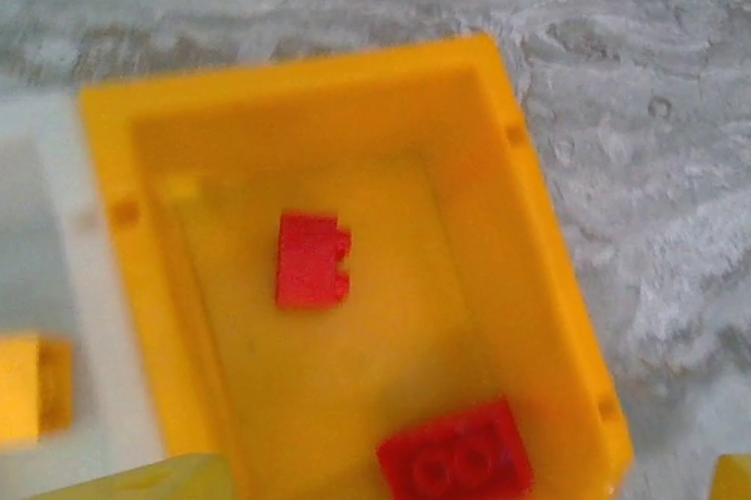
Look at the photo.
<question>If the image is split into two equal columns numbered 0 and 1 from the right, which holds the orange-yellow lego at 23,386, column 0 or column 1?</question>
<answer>column 1</answer>
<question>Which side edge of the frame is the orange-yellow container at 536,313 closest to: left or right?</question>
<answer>right</answer>
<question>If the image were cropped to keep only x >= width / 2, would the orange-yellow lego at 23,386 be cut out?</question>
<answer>yes</answer>
